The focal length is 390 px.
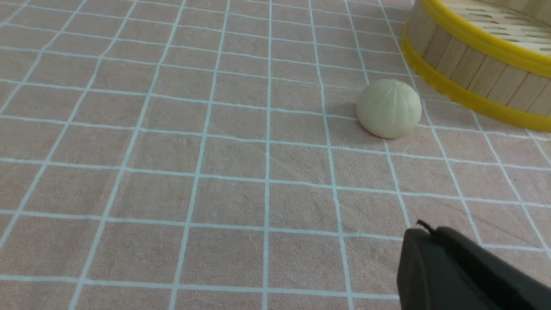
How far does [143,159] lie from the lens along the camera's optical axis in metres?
0.265

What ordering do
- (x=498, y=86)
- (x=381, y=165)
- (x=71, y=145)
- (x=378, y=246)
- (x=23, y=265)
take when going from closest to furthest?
(x=23, y=265)
(x=378, y=246)
(x=71, y=145)
(x=381, y=165)
(x=498, y=86)

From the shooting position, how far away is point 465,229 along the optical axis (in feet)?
0.863

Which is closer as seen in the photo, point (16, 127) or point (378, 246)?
point (378, 246)

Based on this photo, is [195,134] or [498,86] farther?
[498,86]

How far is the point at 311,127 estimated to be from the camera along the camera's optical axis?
0.314m

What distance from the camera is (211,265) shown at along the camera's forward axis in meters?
0.218

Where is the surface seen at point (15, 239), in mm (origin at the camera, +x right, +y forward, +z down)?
(-143, 212, 43)

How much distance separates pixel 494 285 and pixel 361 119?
23.8 cm

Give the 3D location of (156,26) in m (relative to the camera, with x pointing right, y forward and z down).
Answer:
(-0.121, 0.385, -0.131)

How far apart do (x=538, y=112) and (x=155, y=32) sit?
0.357m

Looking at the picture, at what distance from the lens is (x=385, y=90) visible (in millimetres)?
304

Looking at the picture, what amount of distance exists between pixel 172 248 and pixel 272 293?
62 millimetres

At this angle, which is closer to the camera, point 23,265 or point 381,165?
point 23,265

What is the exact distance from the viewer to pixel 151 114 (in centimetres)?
29.7

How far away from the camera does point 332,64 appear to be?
15.21 inches

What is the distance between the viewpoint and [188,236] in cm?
22.9

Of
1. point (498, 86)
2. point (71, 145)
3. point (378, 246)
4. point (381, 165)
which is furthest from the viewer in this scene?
point (498, 86)

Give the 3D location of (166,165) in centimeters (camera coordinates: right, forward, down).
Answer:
(-7.6, 26.4, 0.4)

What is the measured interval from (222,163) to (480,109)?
24.5cm

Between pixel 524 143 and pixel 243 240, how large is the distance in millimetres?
265

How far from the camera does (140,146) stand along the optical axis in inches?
10.73

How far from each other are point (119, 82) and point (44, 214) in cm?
13.2
